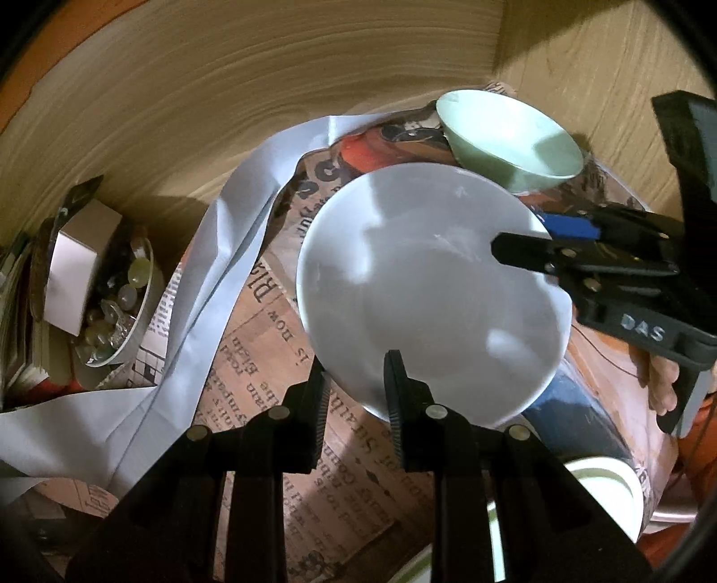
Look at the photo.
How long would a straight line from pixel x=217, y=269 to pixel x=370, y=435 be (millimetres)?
133 millimetres
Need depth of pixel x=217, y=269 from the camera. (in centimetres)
16.1 centimetres
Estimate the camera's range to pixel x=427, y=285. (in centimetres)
15.9 centimetres
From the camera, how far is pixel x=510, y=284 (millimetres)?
147 millimetres
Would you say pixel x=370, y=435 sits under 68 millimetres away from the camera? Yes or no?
no
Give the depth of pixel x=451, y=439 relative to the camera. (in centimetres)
6.3 centimetres
